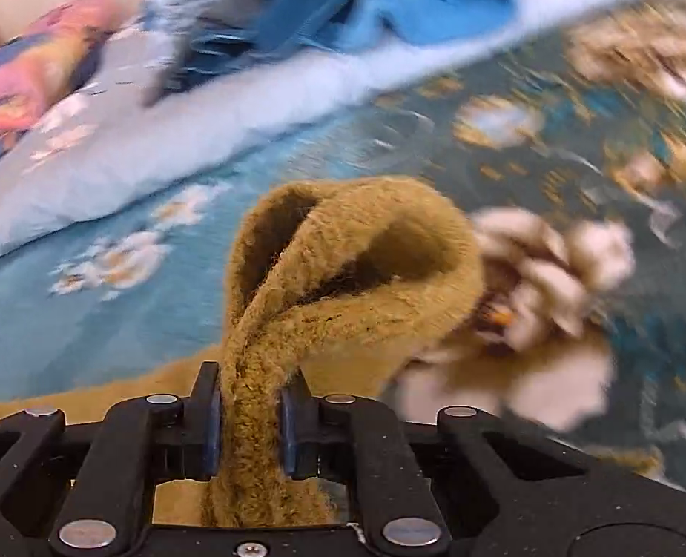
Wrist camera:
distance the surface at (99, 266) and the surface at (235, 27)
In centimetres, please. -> 33.1
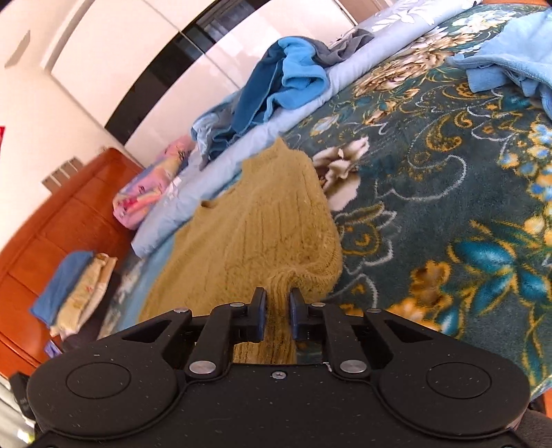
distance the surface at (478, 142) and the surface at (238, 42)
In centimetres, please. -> 192.6
